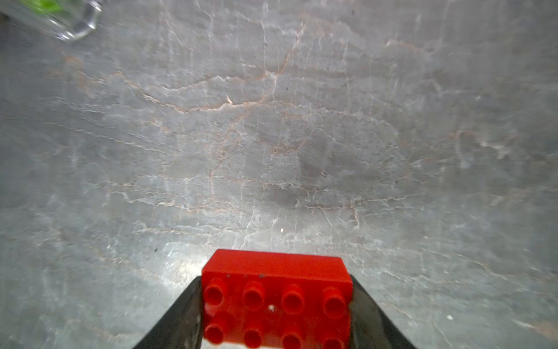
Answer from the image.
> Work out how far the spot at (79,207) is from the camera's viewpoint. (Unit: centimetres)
17.4 cm
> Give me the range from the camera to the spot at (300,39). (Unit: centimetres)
15.5 cm
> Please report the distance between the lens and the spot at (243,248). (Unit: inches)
6.3 in
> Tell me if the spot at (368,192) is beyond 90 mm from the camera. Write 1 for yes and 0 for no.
1
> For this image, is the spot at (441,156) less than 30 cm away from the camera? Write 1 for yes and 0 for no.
1
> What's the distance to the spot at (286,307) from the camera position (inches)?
3.1 in
